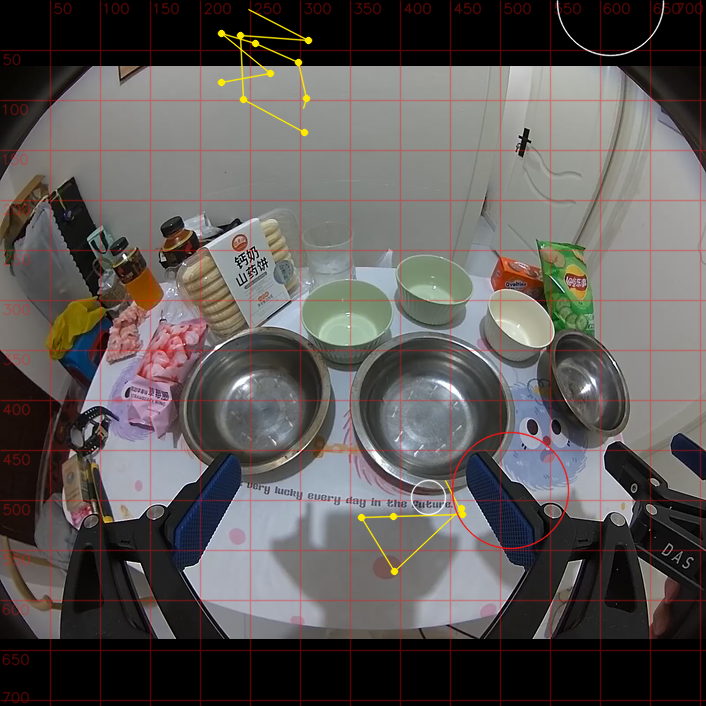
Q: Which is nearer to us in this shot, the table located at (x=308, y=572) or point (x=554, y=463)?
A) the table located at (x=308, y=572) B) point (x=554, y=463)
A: A)
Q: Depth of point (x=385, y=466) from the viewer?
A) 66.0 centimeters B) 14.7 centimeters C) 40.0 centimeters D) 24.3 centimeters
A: D)
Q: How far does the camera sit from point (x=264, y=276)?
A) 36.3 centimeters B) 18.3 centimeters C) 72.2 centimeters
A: A)
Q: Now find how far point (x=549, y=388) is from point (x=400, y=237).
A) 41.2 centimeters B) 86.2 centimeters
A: B)
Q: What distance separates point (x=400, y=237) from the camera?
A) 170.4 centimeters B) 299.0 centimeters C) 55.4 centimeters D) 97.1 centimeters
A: D)
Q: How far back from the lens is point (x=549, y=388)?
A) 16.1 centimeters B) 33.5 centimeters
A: B)
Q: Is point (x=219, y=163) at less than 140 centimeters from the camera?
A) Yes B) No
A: A)
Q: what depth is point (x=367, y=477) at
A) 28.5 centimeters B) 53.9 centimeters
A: A)
